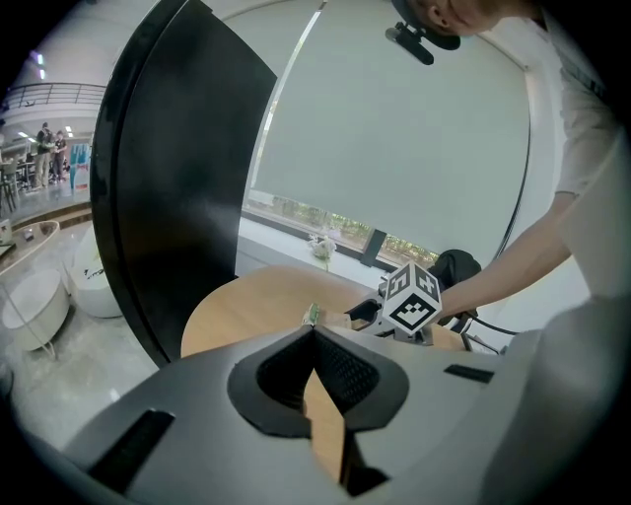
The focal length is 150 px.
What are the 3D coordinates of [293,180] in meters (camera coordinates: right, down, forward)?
(-0.103, -0.419, 0.796)

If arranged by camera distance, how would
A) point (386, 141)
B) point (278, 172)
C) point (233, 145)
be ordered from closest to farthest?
point (233, 145) → point (386, 141) → point (278, 172)

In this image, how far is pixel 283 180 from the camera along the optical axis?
81.1 centimetres

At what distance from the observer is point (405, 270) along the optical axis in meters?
0.214

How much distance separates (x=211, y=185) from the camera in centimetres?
30.9

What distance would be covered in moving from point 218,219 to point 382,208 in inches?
29.32

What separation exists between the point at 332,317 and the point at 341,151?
78.0cm

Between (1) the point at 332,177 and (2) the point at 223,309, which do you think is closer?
(2) the point at 223,309

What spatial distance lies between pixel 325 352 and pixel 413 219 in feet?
2.828

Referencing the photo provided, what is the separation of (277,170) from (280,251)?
0.483 metres

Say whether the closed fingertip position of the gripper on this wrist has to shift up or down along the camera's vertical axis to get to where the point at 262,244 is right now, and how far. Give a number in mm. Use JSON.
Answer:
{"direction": "up", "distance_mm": 102}

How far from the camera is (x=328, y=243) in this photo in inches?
31.52

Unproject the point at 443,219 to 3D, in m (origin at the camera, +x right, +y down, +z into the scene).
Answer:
(0.730, -0.189, 0.661)

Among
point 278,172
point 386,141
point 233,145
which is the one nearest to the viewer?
point 233,145

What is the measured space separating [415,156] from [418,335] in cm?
83.5

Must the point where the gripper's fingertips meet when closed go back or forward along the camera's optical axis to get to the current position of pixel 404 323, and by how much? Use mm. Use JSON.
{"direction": "forward", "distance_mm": 78}

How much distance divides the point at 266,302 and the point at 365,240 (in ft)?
2.730

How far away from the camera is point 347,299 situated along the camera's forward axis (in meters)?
0.427

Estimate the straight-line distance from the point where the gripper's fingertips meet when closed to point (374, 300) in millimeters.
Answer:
212

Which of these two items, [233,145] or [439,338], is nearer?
[233,145]

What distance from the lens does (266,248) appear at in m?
0.740

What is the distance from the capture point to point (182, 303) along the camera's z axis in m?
0.335

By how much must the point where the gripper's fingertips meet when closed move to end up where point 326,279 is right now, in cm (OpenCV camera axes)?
(4.4, 3.6, 39.3)

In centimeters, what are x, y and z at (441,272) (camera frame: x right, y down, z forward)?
(70.1, 10.5, 65.6)

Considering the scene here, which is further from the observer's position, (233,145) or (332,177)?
(332,177)

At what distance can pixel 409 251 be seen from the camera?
90.8 centimetres

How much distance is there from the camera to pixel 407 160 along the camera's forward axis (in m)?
0.617
